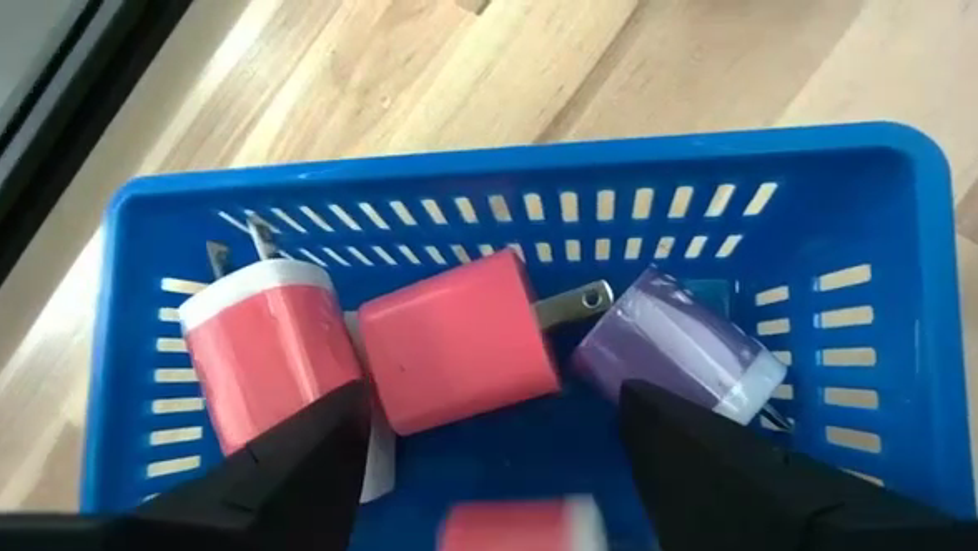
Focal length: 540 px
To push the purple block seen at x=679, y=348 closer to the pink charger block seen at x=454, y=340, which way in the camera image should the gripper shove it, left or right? left
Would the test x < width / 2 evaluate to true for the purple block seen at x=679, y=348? no
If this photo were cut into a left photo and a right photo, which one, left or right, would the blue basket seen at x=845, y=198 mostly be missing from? left
